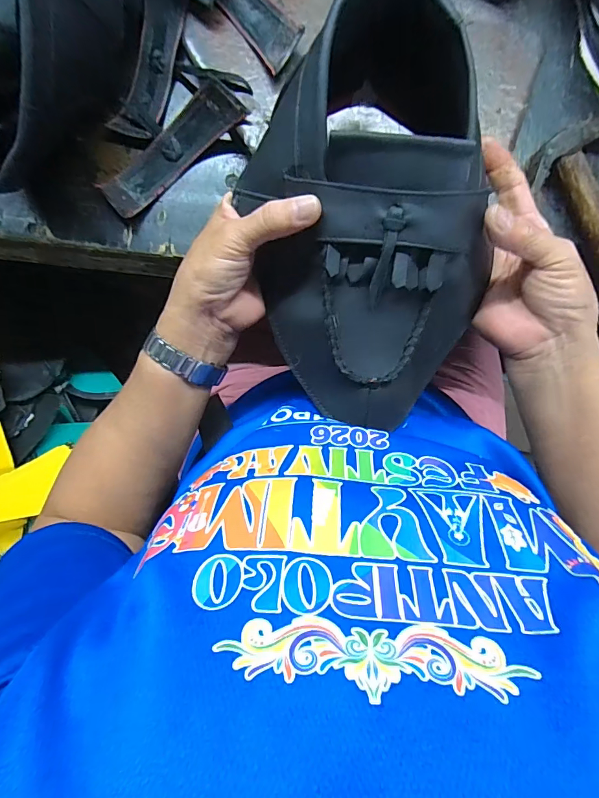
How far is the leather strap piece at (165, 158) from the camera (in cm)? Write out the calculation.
Edge pixels: (114, 210), (233, 93)
True size ≈ 13.1 cm
Size in pixels = √((233 − 114)² + (210 − 93)²) = 167 px
Focal length ≈ 410 px
Depth = focal length × true size / size in pixels = 410 × 13.1 / 167 = 32.2 cm
